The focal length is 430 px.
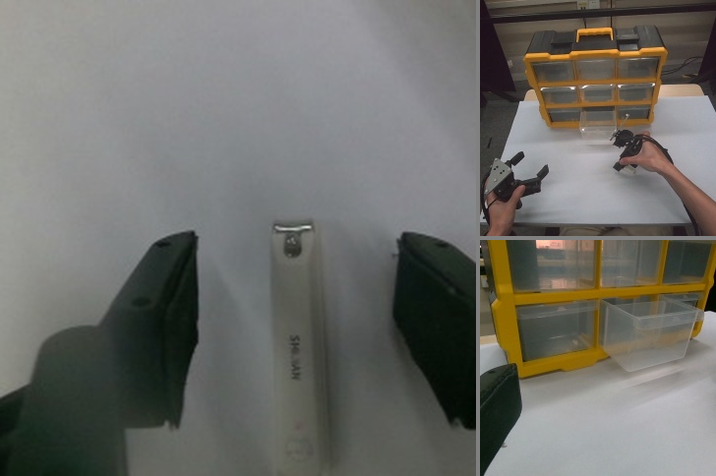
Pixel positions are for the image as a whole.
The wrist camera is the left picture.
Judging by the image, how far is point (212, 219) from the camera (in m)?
0.128

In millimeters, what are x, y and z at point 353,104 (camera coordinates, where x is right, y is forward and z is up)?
(33, 119, 38)

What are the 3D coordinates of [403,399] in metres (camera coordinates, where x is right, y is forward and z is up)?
(0.045, 0.114, -0.044)

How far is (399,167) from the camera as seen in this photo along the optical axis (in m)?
0.116

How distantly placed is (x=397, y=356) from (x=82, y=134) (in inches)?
4.53

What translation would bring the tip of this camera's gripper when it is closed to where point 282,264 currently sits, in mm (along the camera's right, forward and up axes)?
(-2, 4, -1)

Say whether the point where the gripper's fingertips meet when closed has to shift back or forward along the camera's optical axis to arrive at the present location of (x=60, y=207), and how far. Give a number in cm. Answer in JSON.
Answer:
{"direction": "forward", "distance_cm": 2.7}

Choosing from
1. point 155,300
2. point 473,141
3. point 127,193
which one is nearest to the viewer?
point 155,300

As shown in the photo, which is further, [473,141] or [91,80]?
[91,80]

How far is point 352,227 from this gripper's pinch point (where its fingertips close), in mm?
21

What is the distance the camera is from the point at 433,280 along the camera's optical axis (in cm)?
7.8

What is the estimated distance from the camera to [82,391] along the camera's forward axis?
57 mm

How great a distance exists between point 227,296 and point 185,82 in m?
0.065

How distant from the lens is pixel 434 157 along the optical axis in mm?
114

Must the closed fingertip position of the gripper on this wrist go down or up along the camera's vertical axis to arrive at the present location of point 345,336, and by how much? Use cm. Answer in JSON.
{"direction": "down", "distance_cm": 2.1}

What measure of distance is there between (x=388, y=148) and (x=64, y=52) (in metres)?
0.105

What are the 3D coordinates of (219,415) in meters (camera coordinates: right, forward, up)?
(-0.005, 0.126, -0.052)

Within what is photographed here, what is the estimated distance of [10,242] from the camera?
0.143 meters

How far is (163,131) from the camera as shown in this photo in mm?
132

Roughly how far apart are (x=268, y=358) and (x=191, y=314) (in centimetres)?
4.0

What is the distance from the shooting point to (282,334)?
116mm

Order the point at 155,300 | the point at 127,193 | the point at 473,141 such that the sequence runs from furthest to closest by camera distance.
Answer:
the point at 127,193 → the point at 473,141 → the point at 155,300

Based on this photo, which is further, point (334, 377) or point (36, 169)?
point (36, 169)

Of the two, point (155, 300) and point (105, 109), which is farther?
point (105, 109)

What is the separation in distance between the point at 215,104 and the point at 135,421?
9.0cm

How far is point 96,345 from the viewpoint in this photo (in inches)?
2.56
